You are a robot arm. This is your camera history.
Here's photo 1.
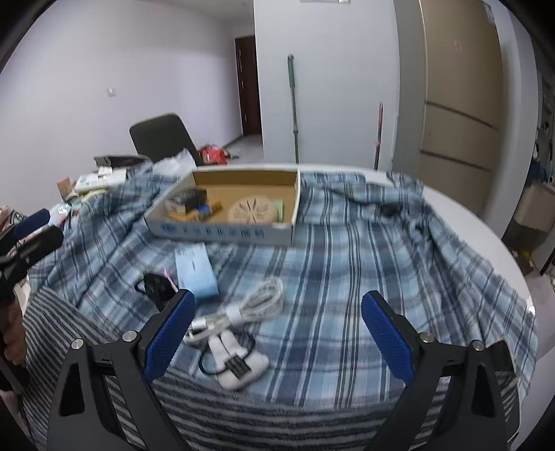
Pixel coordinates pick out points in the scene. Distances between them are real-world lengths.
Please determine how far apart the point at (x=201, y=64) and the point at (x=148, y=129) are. around 234.6cm
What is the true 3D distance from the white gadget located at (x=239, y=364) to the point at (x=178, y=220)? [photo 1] around 22.1cm
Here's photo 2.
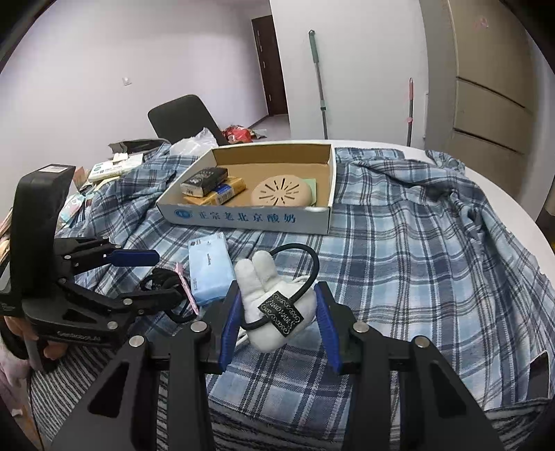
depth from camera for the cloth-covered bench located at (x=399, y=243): around 20.2cm
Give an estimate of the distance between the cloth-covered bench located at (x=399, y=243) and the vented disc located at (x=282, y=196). around 15.4cm
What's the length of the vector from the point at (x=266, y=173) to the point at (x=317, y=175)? around 9.0cm
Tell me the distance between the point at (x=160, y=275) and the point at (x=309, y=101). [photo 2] around 140.2cm
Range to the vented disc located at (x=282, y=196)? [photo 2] around 27.2cm
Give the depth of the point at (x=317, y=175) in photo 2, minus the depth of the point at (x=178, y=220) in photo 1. 4.8cm
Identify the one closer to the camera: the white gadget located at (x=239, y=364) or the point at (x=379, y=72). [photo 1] the white gadget located at (x=239, y=364)
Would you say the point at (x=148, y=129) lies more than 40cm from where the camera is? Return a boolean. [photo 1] true
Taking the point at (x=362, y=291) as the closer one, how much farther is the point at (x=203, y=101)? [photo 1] around 232.5cm
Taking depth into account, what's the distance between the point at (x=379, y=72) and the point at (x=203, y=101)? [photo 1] around 249.1cm
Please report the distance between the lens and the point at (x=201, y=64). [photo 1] around 223.0cm
